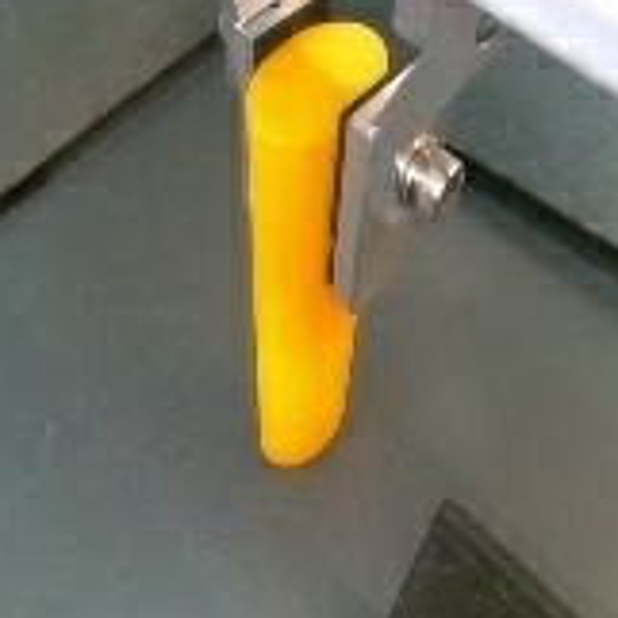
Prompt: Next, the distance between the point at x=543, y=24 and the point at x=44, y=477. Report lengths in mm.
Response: approx 177mm

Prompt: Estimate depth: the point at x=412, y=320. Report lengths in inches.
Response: 8.8in, roughly.

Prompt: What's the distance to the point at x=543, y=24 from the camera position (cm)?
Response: Close to 7.3cm.

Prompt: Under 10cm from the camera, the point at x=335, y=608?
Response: no

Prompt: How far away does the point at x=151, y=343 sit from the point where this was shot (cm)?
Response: 21.9cm from the camera.

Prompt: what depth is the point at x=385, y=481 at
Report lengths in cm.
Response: Approximately 19.0cm.

